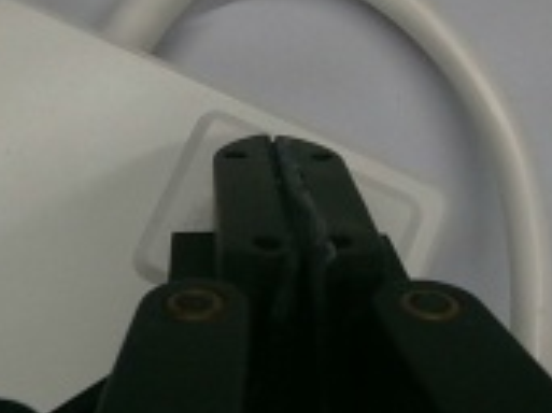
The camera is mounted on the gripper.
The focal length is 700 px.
what depth is the spot at pixel [175, 62] at
[A] 2.0 inches [B] 5.5 inches [C] 2.8 inches [D] 3.9 inches
B
how about the square switch at [188, 169], is it farther than 7 inches from the camera
[A] Yes [B] No
B
Is the white power strip at [11, 275] nearer the camera than the spot at pixel [211, 4] is?
[A] Yes [B] No
A
